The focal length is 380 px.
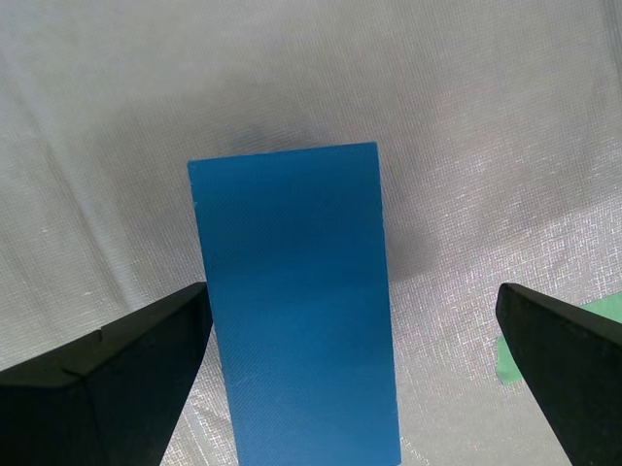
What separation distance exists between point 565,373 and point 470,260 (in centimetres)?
5.4

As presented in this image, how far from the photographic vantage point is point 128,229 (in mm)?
119

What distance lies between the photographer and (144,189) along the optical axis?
0.118 meters

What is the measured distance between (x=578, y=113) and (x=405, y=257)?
0.242 feet

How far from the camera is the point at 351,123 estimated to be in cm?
11.9

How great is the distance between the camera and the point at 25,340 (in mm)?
124

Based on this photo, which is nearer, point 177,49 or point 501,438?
point 177,49

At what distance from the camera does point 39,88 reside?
0.111 metres

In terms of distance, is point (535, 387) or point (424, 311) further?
point (424, 311)

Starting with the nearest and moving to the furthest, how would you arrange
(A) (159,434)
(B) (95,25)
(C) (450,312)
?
(A) (159,434) → (B) (95,25) → (C) (450,312)

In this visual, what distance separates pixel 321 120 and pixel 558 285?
0.101 m

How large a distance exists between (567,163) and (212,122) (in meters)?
0.117

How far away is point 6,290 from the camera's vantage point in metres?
0.120

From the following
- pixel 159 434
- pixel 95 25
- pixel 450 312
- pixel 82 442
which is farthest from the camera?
pixel 450 312

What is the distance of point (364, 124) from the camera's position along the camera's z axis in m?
0.119

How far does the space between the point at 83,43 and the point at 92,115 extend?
0.066ft

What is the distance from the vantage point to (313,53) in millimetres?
114

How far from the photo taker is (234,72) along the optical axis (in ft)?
0.373

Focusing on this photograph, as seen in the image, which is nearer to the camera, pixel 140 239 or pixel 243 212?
pixel 243 212

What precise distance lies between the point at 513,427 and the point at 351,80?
0.458ft

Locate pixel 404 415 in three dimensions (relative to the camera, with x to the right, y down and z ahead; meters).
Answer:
(0.031, 0.065, 0.138)

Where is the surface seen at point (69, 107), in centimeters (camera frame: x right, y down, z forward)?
(-7.4, -3.9, 11.2)

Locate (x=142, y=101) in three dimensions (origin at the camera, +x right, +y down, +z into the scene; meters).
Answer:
(-0.053, -0.041, 0.113)
